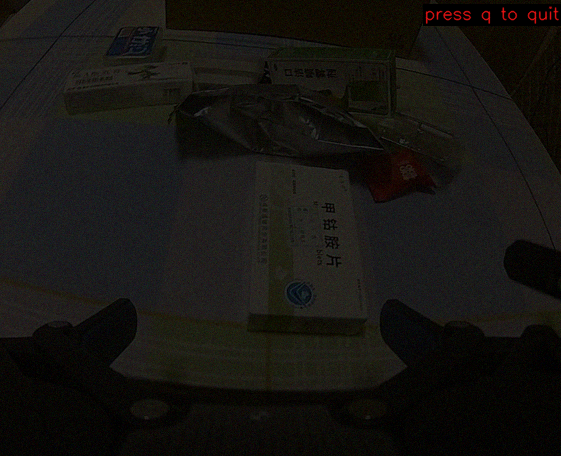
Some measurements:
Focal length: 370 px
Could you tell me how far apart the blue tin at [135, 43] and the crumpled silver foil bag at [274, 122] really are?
0.185 m
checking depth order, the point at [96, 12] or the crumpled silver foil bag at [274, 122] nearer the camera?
The crumpled silver foil bag at [274, 122]
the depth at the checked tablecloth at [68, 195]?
0.250 m
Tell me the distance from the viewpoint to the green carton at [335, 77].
0.297 m
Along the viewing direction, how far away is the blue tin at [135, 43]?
0.325 m
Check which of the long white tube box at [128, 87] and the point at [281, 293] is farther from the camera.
The long white tube box at [128, 87]
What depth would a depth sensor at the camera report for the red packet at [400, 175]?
0.293 m
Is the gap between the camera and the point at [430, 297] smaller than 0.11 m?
No
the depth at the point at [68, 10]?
0.409 m
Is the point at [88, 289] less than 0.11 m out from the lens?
No
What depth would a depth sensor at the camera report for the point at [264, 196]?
0.252 m
